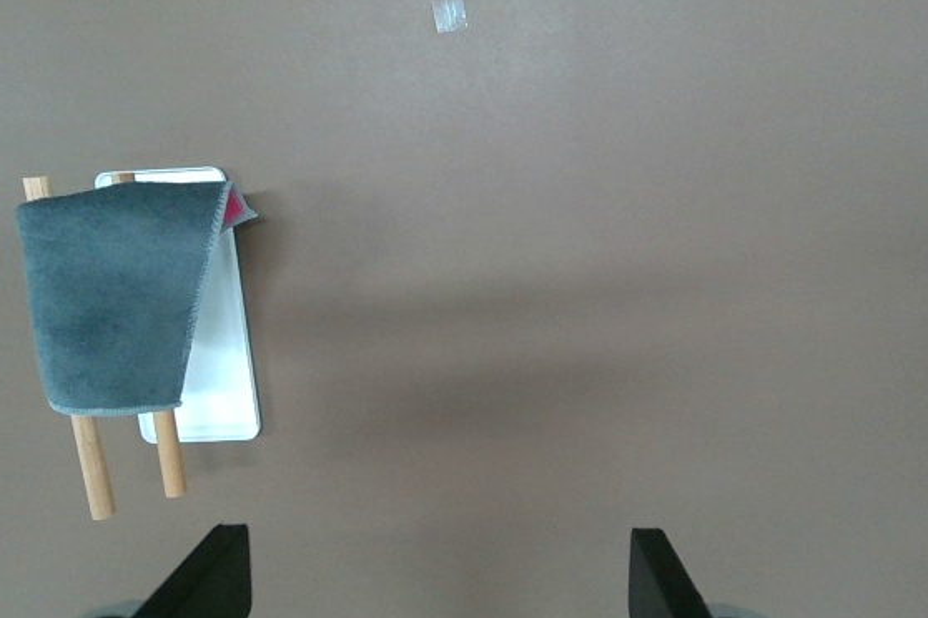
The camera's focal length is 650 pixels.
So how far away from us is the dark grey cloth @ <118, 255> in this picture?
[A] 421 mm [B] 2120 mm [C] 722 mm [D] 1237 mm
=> [A] 421 mm
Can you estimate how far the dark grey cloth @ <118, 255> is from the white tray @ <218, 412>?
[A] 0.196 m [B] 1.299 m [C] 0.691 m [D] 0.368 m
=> [A] 0.196 m
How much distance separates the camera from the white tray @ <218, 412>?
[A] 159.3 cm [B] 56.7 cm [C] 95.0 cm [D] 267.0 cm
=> [B] 56.7 cm
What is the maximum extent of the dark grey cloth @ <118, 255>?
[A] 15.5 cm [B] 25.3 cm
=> [A] 15.5 cm
